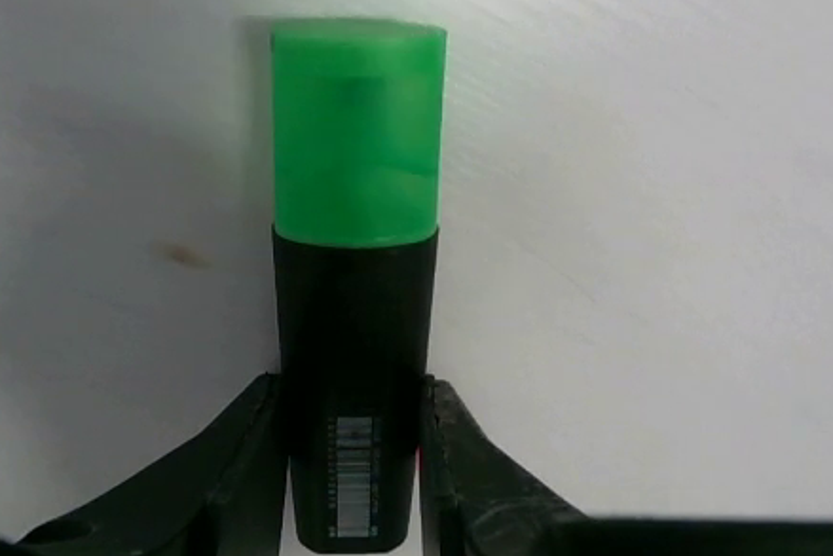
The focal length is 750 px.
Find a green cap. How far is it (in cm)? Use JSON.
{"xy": [355, 80], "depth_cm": 10.7}
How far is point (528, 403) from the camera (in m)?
0.169
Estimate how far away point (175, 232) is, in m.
0.132
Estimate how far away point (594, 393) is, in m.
0.171
